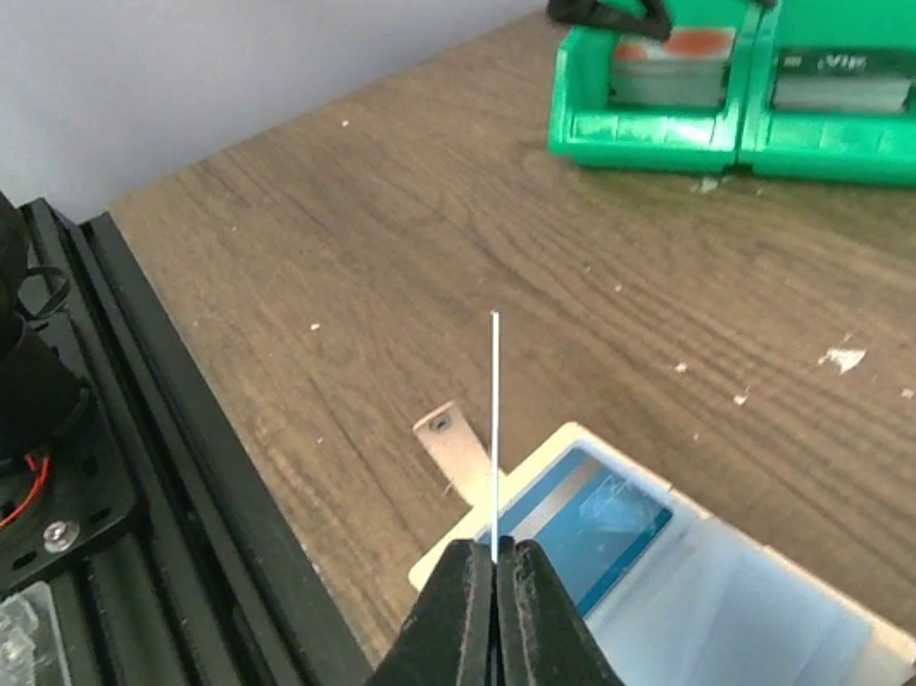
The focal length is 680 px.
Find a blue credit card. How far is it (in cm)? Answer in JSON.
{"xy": [583, 511], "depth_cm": 28.4}
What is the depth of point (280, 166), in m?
0.553
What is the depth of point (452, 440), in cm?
32.6
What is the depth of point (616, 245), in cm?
41.3
